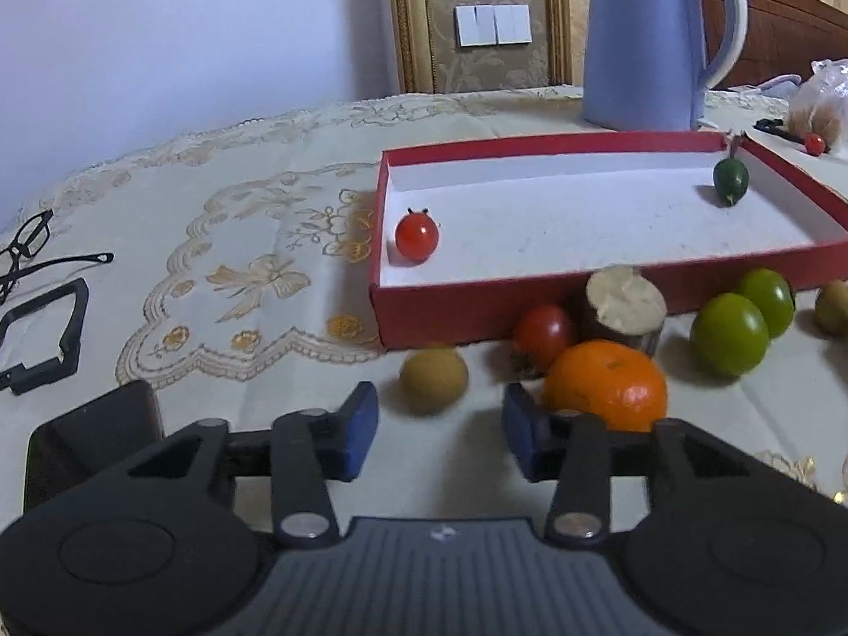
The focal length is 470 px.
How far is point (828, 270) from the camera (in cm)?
20.2
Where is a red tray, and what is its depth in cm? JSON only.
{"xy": [530, 215], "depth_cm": 30.5}
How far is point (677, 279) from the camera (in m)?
0.191
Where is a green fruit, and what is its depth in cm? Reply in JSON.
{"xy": [731, 338], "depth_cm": 15.9}
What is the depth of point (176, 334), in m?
0.226
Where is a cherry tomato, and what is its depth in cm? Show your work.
Pixel: (415, 234)
Edges: (416, 211), (416, 262)
Apparent span = 262 - 211 = 51 px
Actual span ≈ 2.9 cm
Depth = focal length * actual span / apparent span = 470 * 2.9 / 51 = 26.7 cm
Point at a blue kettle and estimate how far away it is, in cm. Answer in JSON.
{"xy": [648, 71], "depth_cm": 43.1}
